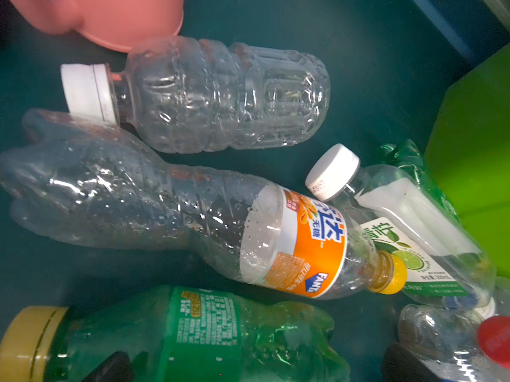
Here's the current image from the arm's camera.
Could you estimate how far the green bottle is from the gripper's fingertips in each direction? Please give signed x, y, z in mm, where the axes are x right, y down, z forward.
(-10, 7, 15)

